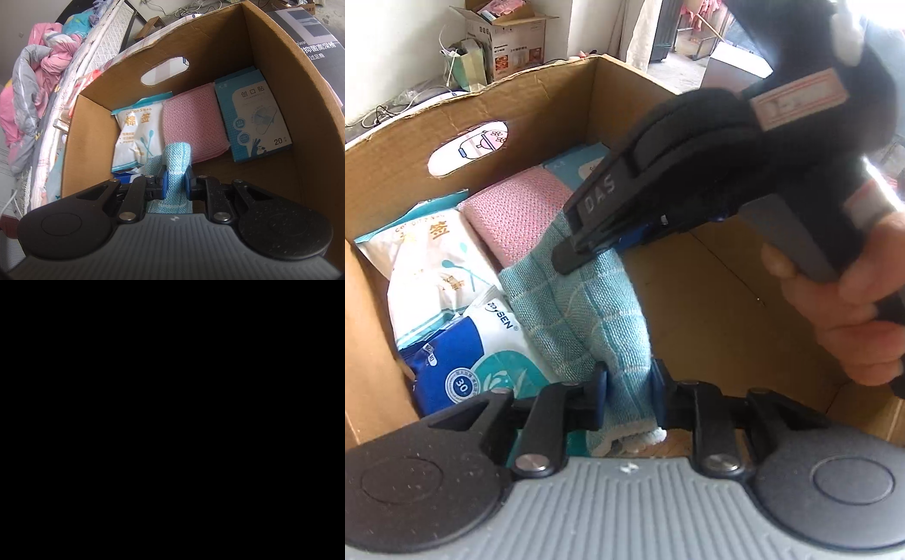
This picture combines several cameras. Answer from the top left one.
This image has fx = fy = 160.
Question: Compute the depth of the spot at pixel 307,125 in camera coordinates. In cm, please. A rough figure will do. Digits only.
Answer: 10

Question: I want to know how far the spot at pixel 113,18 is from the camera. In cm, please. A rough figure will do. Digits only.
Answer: 97

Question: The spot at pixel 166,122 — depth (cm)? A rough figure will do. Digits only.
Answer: 23

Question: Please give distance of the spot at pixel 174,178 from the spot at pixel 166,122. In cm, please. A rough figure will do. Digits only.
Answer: 12

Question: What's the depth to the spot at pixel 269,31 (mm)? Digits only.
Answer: 104

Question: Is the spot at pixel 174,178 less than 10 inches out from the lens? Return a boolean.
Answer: True

